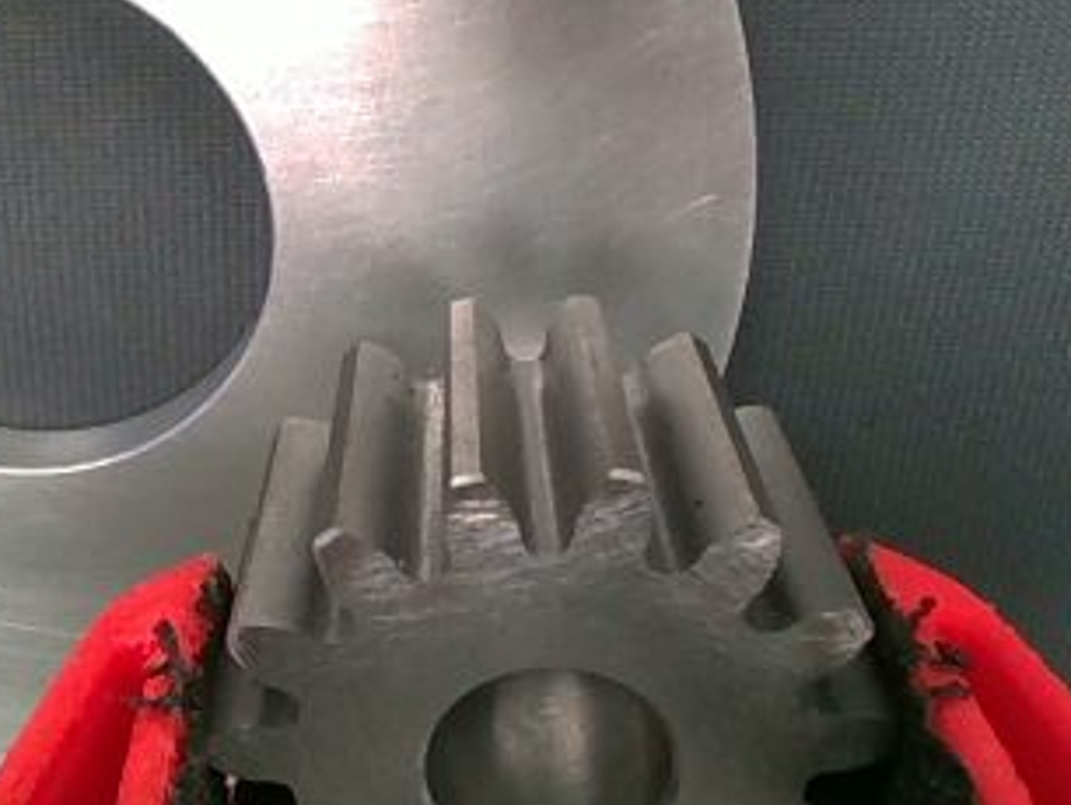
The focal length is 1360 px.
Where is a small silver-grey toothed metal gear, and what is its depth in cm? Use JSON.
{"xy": [551, 631], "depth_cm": 7.9}
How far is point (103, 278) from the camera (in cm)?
13.1
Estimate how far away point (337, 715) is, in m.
0.081
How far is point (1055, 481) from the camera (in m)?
0.140
